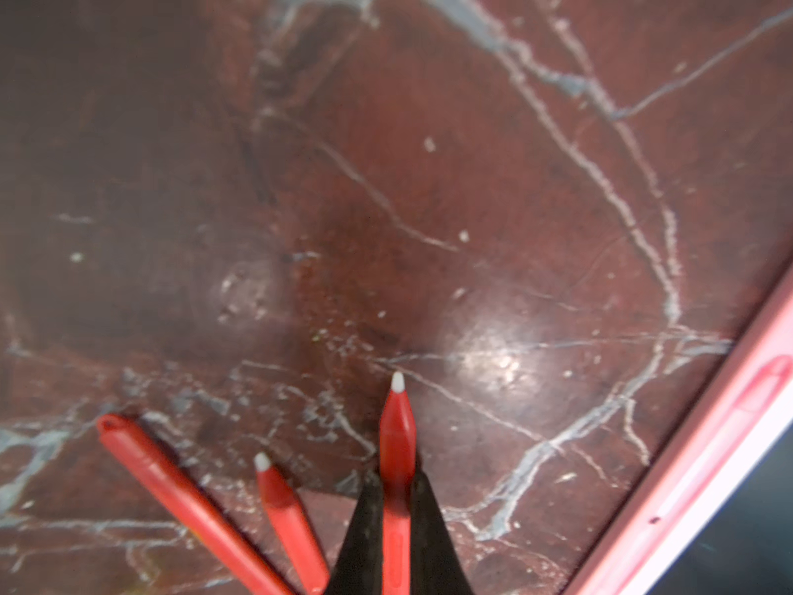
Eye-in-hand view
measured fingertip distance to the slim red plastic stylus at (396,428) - 2 centimeters
